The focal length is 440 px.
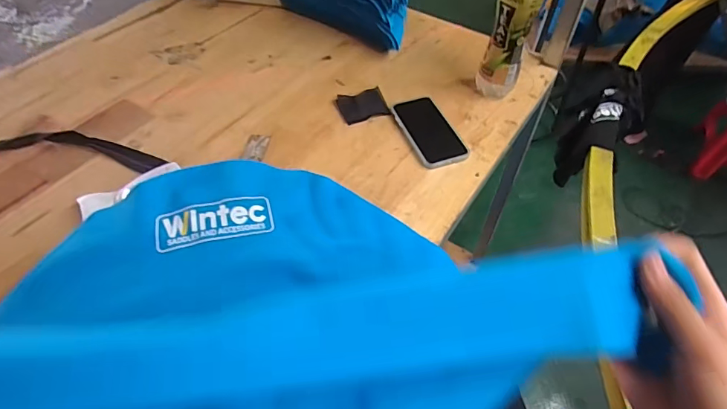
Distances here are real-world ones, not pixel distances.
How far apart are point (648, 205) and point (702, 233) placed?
0.357 m

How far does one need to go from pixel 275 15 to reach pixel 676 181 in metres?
1.688

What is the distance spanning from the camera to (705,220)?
1.712 m

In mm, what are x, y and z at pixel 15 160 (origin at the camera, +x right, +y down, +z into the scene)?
(-501, -63, 630)

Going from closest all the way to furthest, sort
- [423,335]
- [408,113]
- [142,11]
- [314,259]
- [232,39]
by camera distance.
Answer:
[423,335] < [314,259] < [408,113] < [232,39] < [142,11]

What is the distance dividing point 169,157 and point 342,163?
0.250 m

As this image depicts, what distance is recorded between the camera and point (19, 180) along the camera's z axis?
0.608 meters

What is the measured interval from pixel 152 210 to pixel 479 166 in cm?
43.5

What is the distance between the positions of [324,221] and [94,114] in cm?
45.4

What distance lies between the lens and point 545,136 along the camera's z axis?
1.850m

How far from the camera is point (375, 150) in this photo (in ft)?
2.152

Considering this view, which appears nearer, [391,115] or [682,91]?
[391,115]

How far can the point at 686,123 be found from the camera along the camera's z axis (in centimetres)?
165.4

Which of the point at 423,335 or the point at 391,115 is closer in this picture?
the point at 423,335

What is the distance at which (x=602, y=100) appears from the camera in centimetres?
94.8

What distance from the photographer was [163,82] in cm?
74.6

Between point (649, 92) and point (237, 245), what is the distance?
1.735m

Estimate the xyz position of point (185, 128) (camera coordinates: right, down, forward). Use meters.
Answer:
(-0.273, -0.117, 0.670)

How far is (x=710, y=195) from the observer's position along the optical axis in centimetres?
168.3

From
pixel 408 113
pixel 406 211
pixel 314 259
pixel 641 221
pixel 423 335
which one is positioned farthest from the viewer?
pixel 641 221

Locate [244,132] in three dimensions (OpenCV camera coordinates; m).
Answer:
(-0.183, -0.111, 0.674)

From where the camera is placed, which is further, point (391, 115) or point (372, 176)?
point (391, 115)

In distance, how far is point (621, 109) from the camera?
0.906 meters
